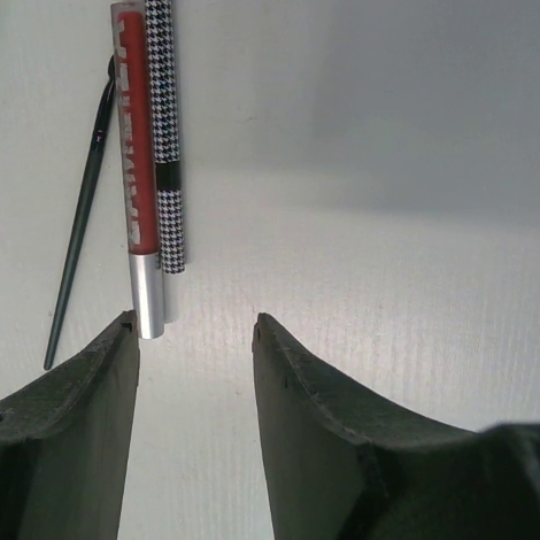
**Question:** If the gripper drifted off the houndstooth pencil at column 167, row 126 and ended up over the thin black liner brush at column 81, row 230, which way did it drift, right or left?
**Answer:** left

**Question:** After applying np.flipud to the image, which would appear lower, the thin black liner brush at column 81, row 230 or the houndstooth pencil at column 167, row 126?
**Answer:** the houndstooth pencil

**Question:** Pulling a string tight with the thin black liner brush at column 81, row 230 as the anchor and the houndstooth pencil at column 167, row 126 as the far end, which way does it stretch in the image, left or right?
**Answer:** right

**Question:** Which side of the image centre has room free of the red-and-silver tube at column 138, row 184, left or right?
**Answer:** right

